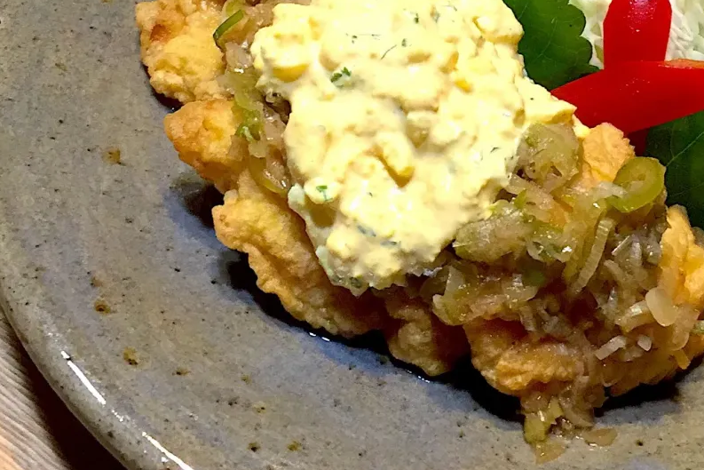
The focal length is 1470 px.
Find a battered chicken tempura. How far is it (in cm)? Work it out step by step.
Pixel: (495, 274)
Edges: (137, 6), (668, 375)
Span in the image = sqrt((668 - 137)**2 + (375 - 6)**2) = 647 px
Physical span ~ 15.6 cm
Depth = focal length * physical span / span in the image = 1470 * 15.6 / 647 = 35.4 cm
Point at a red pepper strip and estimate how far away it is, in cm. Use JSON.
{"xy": [660, 91], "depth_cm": 37.5}
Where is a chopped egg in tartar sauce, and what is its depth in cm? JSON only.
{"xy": [397, 111], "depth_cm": 34.8}
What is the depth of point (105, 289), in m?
0.35
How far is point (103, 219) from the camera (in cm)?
36.5
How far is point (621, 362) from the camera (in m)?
0.35
